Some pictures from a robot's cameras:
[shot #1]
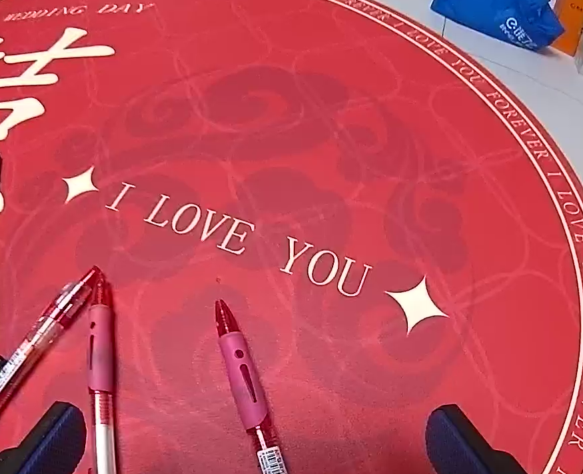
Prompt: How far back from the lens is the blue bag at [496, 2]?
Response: 100.5 centimetres.

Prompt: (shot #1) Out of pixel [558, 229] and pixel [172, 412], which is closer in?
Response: Pixel [172, 412].

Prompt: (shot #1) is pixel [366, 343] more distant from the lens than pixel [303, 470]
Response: Yes.

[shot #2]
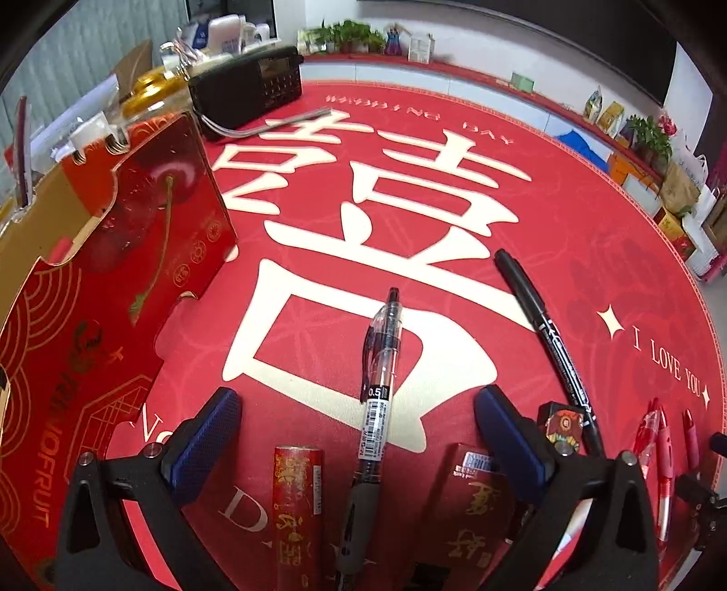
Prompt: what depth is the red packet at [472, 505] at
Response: 8.6 centimetres.

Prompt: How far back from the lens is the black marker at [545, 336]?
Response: 11.9 centimetres.

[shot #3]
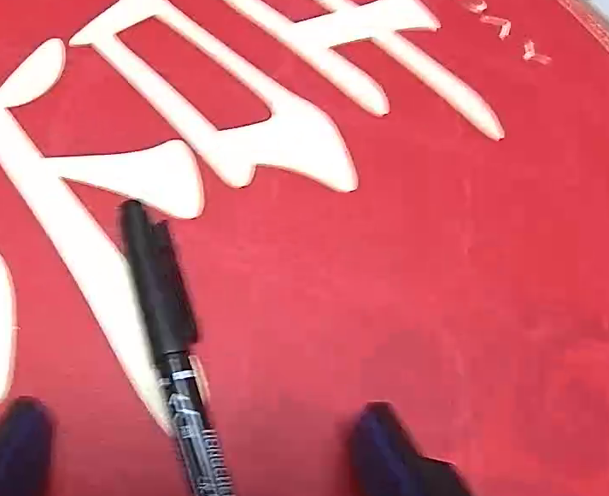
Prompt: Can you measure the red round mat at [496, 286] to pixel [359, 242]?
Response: 5.0 centimetres.

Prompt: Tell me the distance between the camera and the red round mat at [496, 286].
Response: 16.6 centimetres.

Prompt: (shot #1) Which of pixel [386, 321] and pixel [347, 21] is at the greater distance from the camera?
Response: Pixel [347, 21].

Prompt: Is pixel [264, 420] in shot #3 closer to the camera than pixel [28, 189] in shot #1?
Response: Yes.

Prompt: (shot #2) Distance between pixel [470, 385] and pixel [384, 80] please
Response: 170.3 centimetres.

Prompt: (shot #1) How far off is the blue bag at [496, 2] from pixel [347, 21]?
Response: 106.6 centimetres.

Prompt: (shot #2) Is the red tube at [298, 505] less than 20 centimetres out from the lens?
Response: Yes.

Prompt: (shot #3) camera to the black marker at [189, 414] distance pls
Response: 11.5 centimetres.

